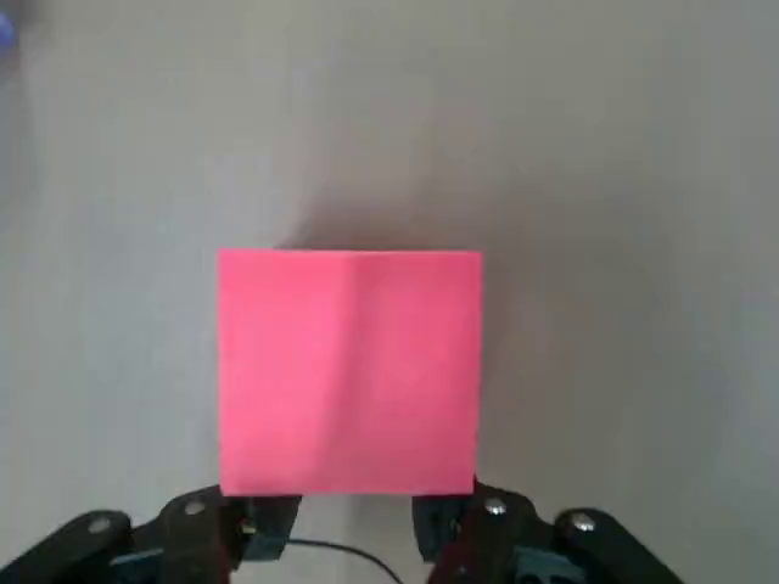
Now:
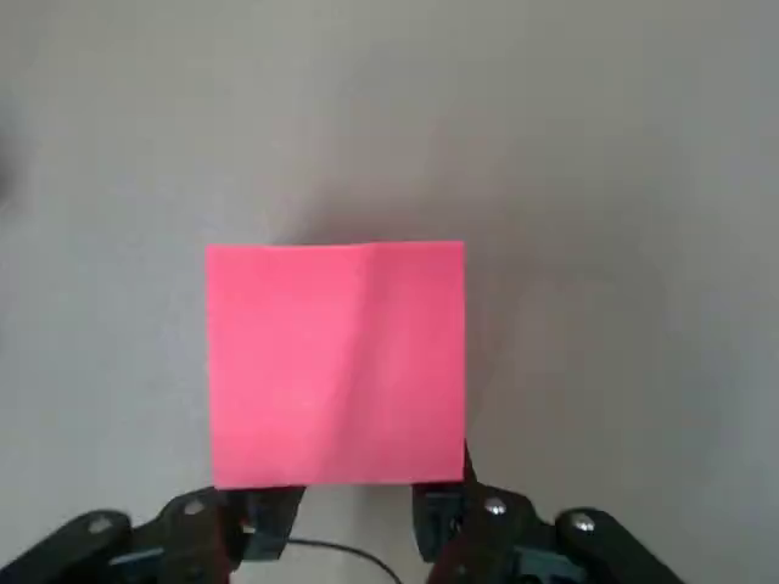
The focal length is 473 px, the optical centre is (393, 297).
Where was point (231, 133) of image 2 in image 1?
out of view
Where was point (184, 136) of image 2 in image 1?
out of view
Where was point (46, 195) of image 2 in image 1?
[79, 17]
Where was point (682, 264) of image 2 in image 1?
[743, 77]
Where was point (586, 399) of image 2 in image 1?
[646, 223]
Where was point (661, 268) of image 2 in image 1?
[721, 81]
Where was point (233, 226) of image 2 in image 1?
[276, 47]
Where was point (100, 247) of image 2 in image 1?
[139, 73]
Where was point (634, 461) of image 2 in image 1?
[697, 288]
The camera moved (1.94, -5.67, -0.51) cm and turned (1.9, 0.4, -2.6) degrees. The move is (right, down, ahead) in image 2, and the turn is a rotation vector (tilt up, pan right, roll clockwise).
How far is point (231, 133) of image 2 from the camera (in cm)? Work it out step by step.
In image 1: out of view, so can't triangulate
Depth ≈ 16.5 cm
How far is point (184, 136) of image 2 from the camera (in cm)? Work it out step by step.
In image 1: out of view, so can't triangulate
Depth ≈ 16.4 cm
